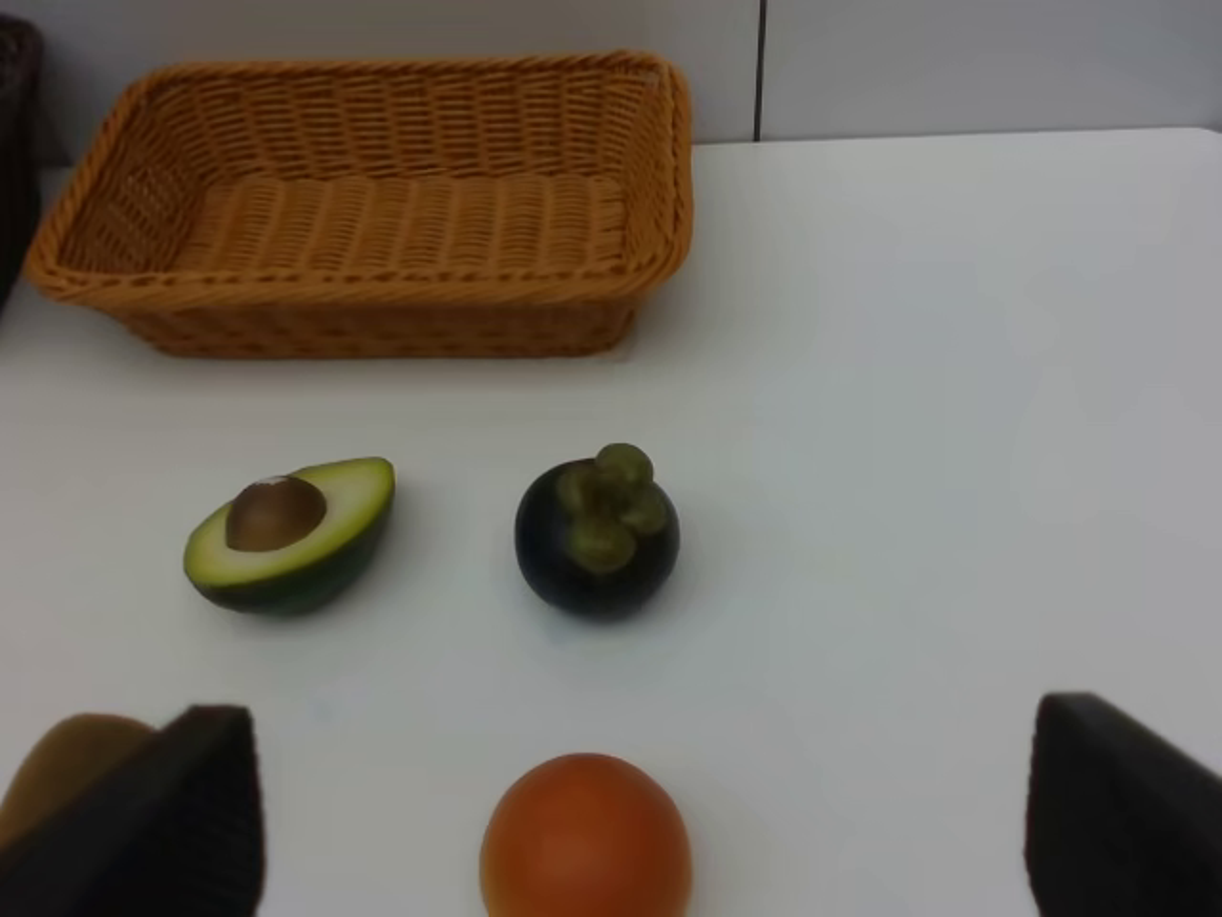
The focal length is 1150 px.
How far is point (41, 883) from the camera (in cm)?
8.4
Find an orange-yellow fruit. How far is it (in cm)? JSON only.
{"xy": [581, 835], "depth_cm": 33.3}
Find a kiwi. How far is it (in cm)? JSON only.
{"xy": [67, 767], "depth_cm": 36.4}
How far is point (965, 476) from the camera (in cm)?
49.5
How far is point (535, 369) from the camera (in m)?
0.559
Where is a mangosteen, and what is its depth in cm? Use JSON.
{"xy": [596, 530], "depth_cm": 41.3}
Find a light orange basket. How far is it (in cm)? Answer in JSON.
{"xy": [361, 316], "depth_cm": 52.9}
